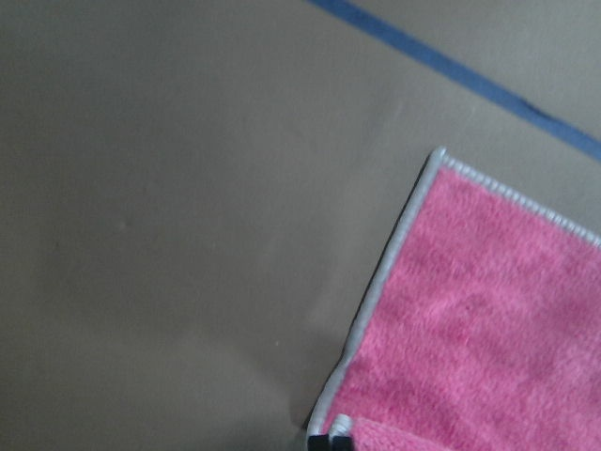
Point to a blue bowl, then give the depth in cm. not in view
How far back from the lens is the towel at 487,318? roughly 21.9 centimetres
